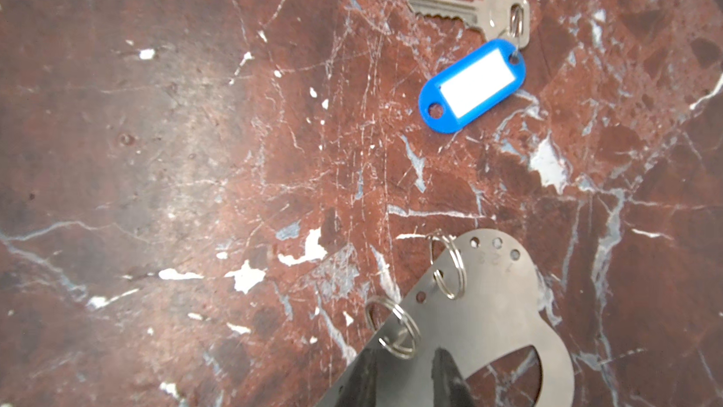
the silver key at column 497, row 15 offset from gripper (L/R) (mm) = 43 right
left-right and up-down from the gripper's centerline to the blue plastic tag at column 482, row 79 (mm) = 35 right, then 73 up
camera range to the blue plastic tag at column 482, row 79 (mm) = 120
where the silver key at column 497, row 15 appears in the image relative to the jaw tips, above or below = above
